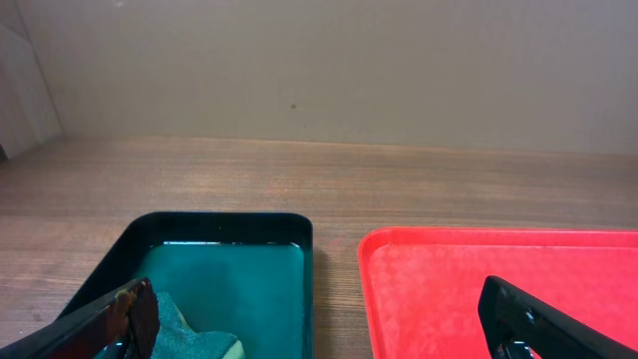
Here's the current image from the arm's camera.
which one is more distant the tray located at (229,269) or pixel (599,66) It would be pixel (599,66).
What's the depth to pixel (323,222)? I'd estimate 39.9 centimeters.
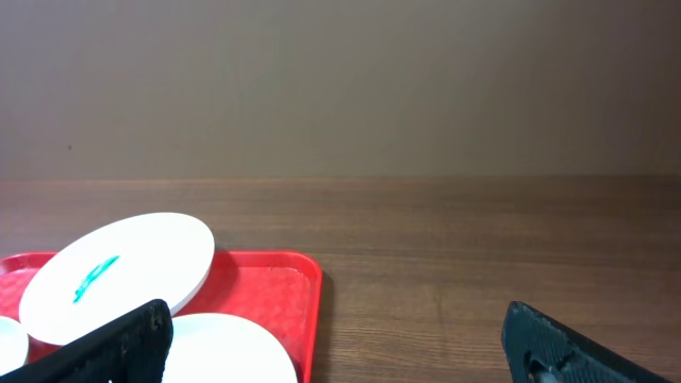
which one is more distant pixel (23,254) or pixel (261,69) It would be pixel (261,69).
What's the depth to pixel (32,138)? I'd estimate 64.2 centimeters.
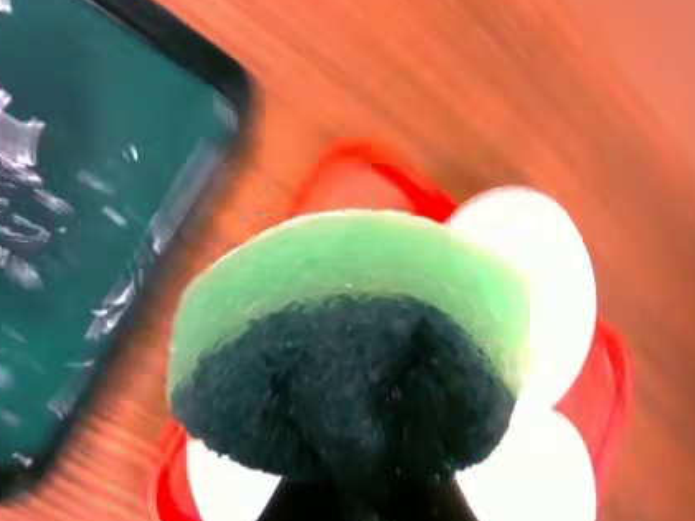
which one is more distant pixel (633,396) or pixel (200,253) It would be pixel (633,396).
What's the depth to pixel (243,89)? I'd estimate 36.1 centimeters.
